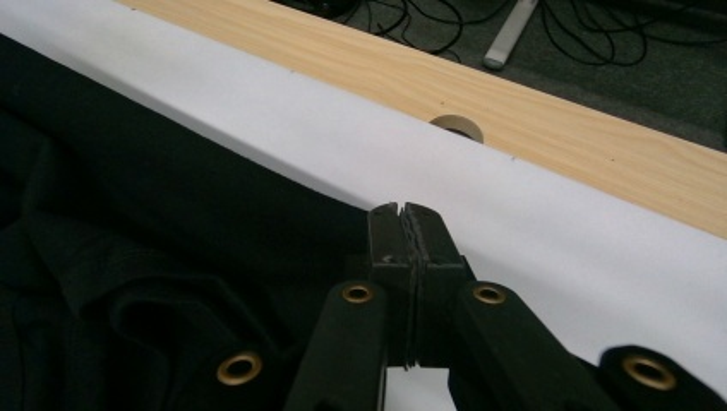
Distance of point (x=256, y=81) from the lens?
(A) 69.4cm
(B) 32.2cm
B
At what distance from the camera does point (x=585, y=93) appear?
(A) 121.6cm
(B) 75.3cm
A
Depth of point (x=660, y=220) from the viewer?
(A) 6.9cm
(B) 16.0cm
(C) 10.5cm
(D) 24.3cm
D
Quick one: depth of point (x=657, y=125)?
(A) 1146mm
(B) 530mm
A
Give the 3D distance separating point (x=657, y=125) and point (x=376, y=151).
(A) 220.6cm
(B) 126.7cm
B
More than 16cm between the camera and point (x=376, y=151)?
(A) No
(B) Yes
B
